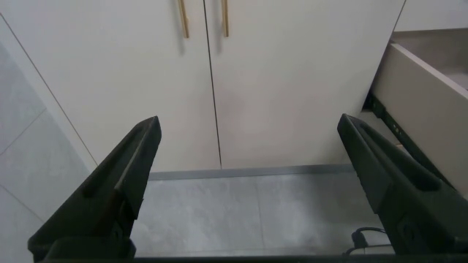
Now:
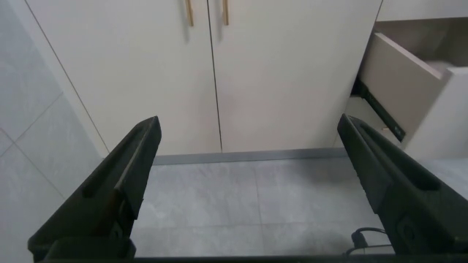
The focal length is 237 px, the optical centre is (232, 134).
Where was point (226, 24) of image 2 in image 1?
[226, 35]
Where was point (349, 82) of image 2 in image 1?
[361, 96]
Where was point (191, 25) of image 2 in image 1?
[186, 37]
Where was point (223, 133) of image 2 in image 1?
[223, 149]
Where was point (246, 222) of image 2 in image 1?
[248, 246]
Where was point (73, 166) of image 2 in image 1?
[58, 189]
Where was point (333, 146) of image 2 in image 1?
[341, 162]
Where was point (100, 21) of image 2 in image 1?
[83, 32]
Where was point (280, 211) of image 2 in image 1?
[284, 233]
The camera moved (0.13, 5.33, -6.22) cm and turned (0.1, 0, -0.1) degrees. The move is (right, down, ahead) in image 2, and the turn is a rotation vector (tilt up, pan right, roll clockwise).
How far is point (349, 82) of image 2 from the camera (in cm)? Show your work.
Match in image 1: (361, 96)
Lens distortion: small
With the camera's turn undone = (361, 96) rotated by (-0.1, 0, 0.1) degrees = (361, 97)
Disparity in y = 97 - 82 = 15 px
Pixels from centre = 97 - 134 = -37 px
Depth = (focal length · move down - pixels from centre · move ahead) / disparity = (237 · 5.33 - (-37) · (-6.22)) / 15 = (1263.21 - 230.14) / 15 = 1033.07 / 15 = 68.9 cm
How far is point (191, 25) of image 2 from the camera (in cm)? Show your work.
Match in image 1: (186, 37)
Lens distortion: small
With the camera's turn undone = (186, 37) rotated by (-0.1, 0, 0.1) degrees = (186, 37)
Disparity in y = 37 - 25 = 12 px
Pixels from centre = 37 - 134 = -97 px
Depth = (focal length · move down - pixels from centre · move ahead) / disparity = (237 · 5.33 - (-97) · (-6.22)) / 12 = (1263.21 - 603.34) / 12 = 659.87 / 12 = 55.0 cm
